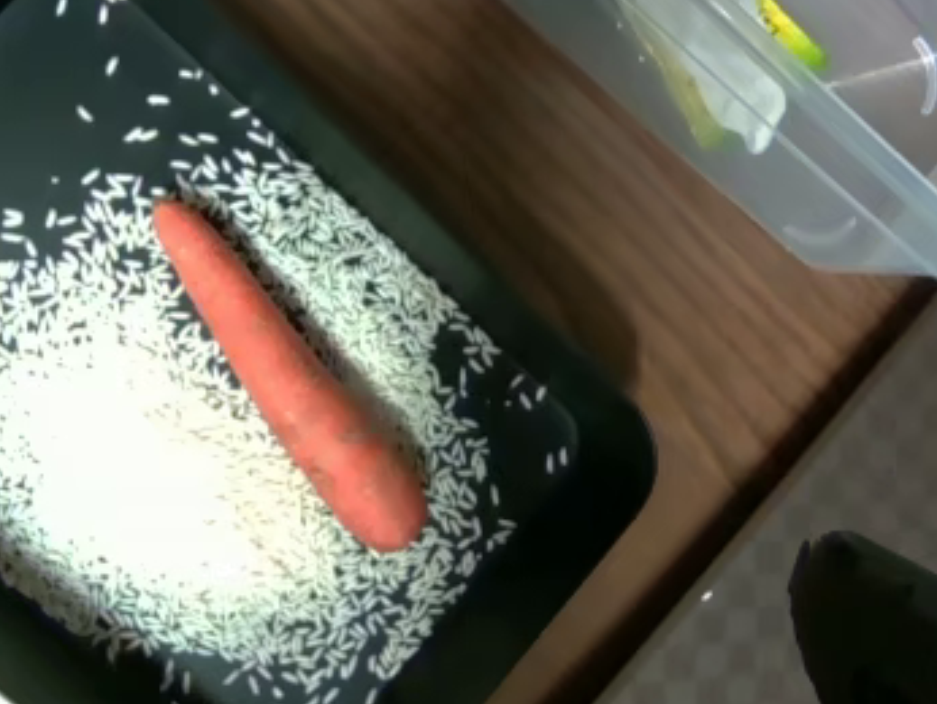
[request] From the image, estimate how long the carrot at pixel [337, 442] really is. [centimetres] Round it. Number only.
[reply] 14
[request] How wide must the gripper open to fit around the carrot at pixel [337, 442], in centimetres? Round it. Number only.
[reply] 2
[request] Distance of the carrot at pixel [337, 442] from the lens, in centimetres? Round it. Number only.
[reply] 28
